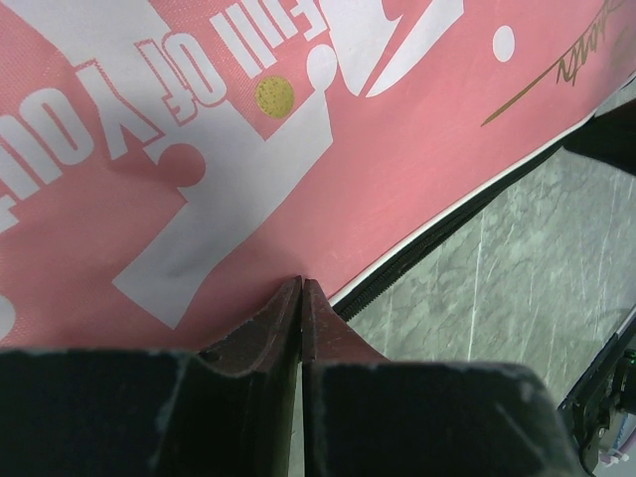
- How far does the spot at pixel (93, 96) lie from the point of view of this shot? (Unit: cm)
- 9.6 centimeters
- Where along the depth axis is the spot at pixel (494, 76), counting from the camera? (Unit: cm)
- 18.3 centimeters
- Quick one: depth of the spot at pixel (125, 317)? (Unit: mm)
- 113 millimeters
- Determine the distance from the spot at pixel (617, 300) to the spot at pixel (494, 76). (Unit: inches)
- 14.3 inches
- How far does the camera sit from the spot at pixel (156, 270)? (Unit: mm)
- 117 millimeters
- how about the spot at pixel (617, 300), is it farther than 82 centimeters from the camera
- No
